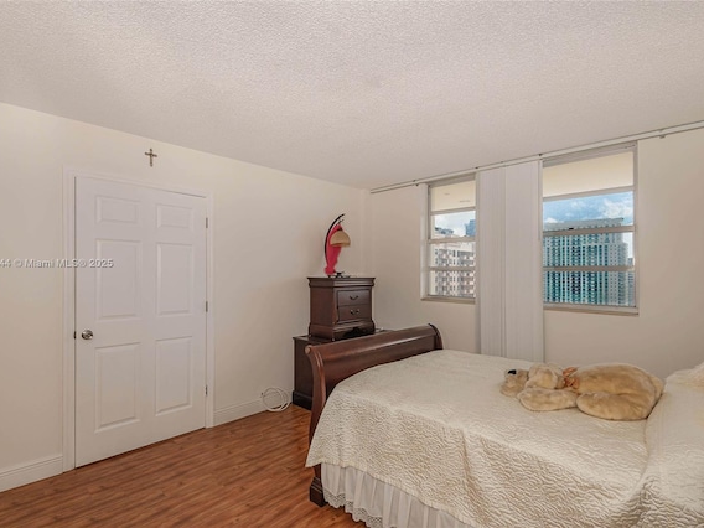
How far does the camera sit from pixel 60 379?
268 centimetres

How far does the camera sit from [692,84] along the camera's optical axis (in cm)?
222

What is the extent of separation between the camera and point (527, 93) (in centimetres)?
232

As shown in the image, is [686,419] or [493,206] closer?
[686,419]

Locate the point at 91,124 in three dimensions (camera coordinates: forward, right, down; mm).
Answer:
(2819, -1956, -1045)

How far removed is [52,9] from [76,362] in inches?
89.2

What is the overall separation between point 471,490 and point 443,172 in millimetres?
3243

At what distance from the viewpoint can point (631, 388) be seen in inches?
70.7

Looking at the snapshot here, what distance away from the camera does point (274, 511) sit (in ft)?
7.21

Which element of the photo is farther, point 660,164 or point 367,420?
point 660,164

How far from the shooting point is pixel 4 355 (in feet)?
8.10

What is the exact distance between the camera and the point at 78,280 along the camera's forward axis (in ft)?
9.07

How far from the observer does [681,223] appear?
288 cm

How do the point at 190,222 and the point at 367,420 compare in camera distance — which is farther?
the point at 190,222

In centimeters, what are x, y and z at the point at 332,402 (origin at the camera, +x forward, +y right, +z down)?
(221, -11, 81)

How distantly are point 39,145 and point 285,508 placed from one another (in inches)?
114

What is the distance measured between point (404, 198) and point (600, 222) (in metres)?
2.07

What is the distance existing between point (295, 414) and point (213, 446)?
0.90 meters

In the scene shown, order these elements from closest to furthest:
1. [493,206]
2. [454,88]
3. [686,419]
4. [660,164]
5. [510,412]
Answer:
[686,419] → [510,412] → [454,88] → [660,164] → [493,206]

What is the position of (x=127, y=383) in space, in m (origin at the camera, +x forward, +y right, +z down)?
(2.98, -1.78, 0.95)

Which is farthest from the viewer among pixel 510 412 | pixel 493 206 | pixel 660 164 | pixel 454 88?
pixel 493 206

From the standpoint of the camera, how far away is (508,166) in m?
3.69

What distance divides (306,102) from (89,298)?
84.6 inches
